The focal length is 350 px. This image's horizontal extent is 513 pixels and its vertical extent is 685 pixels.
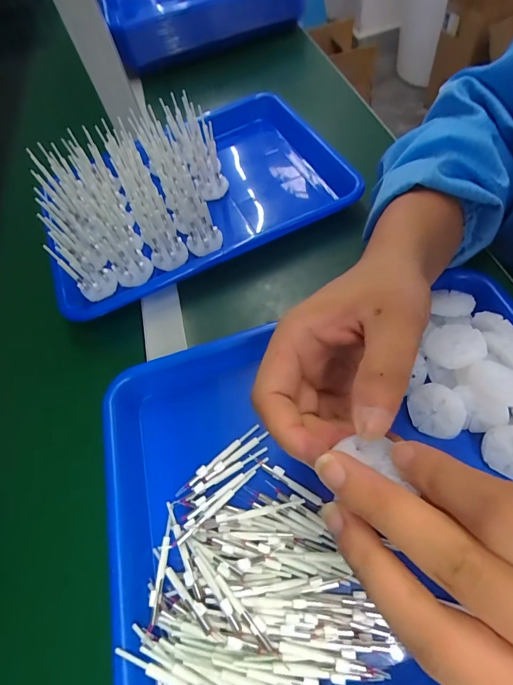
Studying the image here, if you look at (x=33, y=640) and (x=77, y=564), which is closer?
(x=33, y=640)

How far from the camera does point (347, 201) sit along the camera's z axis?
357 mm

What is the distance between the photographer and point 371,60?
1055mm

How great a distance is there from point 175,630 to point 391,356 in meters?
0.20

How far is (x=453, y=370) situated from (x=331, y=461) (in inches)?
6.04

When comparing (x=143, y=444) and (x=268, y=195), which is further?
(x=268, y=195)

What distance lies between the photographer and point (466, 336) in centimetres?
25.3

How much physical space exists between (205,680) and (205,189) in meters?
0.42

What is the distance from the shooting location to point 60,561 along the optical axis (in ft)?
2.31

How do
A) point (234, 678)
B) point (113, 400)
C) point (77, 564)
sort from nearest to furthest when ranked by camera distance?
point (234, 678), point (113, 400), point (77, 564)

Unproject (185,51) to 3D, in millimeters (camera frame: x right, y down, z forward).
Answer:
(-117, -480, 587)

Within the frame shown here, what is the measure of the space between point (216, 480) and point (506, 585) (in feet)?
0.61

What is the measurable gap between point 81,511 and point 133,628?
2.226 feet

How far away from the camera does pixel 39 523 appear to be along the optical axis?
2.381 ft

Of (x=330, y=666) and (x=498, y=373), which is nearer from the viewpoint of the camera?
(x=330, y=666)

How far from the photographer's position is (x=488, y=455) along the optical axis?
0.771 ft

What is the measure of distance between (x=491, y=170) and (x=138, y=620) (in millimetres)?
385

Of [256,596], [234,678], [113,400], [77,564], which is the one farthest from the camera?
[77,564]

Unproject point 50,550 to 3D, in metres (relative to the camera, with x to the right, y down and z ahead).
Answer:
(-0.412, 0.416, 0.710)

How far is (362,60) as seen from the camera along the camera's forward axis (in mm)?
1019

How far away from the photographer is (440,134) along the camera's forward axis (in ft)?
0.91

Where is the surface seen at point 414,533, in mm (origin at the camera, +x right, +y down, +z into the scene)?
(55, 67, 124)

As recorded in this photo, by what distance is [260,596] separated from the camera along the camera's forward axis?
215 mm
